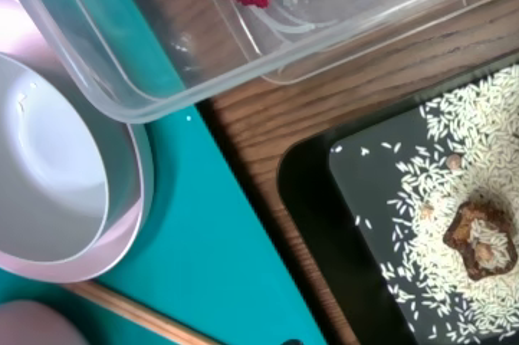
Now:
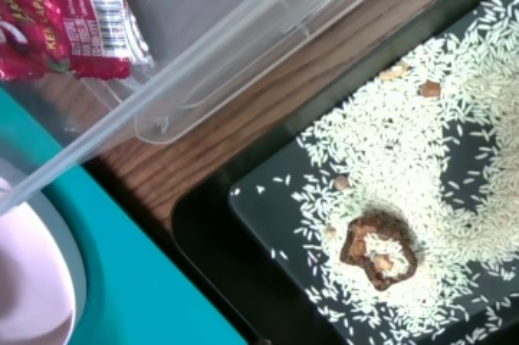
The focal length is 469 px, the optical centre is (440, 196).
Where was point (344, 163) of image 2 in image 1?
[463, 142]
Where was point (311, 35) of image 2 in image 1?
[468, 6]
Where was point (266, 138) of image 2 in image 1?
[389, 102]
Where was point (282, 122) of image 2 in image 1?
[414, 90]
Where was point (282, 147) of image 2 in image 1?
[401, 113]
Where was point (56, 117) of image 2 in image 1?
[169, 32]
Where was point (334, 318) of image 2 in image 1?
[402, 299]
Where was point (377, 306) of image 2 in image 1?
[451, 296]
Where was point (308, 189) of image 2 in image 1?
[416, 161]
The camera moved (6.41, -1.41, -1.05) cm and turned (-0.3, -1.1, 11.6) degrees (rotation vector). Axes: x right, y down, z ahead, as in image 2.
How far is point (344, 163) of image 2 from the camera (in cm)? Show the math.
Same point in image 1: (463, 142)
Lens distortion: small
Corrected for the turn = (463, 142) rotated by (0.3, 1.1, -11.6) degrees = (460, 135)
Shift in x = 460 - 344 = 116 px
Pixels from centre = 460 - 440 = 20 px
Depth = (focal length · move right - pixels from centre · move ahead) / shift = (469 · 6.41 - 20 · (-1.05)) / 116 = (3006.29 - (-21)) / 116 = 3027.29 / 116 = 26.1 cm
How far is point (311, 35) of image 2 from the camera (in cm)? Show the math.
Same point in image 1: (468, 6)
Lens distortion: small
Corrected for the turn = (468, 6) rotated by (0.3, 1.1, -11.6) degrees = (438, 0)
Shift in x = 438 - 311 = 127 px
Pixels from centre = 438 - 440 = -2 px
Depth = (focal length · move right - pixels from centre · move ahead) / shift = (469 · 6.41 - (-2) · (-1.05)) / 127 = (3006.29 - 2.1) / 127 = 3004.19 / 127 = 23.7 cm
